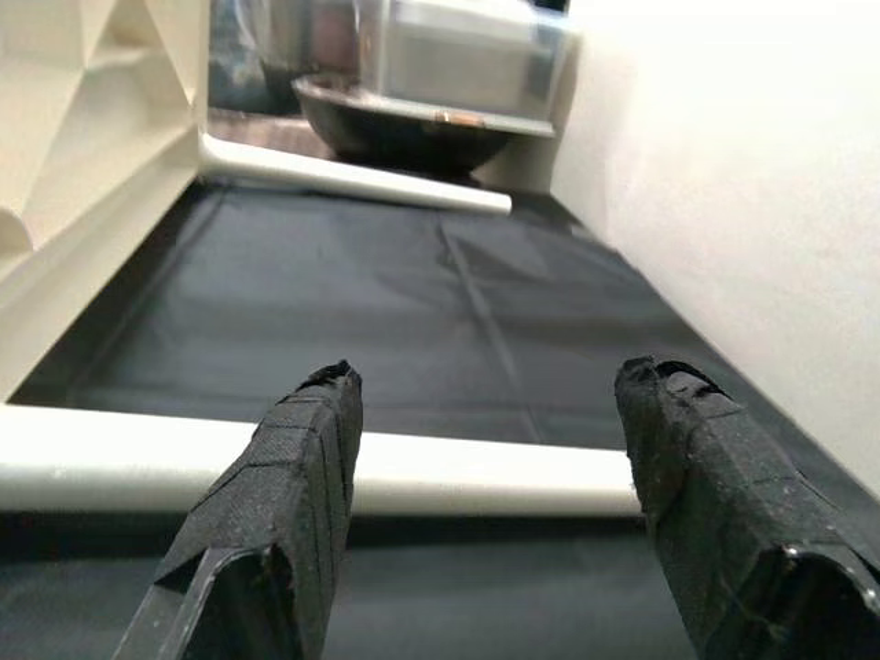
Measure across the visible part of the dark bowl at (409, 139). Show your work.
True span ≈ 30.5 cm
Edge pixels: (301, 103), (480, 164)
Span in the image = √((480 − 301)² + (164 − 103)²) = 189 px
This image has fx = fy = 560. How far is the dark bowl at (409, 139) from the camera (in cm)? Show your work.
Depth = focal length × true span / span in the image = 560 × 30.5 / 189 = 90.4 cm
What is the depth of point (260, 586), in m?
0.061
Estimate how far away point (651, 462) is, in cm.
8.9
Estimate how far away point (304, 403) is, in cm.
8.6
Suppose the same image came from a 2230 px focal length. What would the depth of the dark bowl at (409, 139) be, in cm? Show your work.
Depth = focal length × true span / span in the image = 2230 × 30.5 / 189 = 359.9 cm
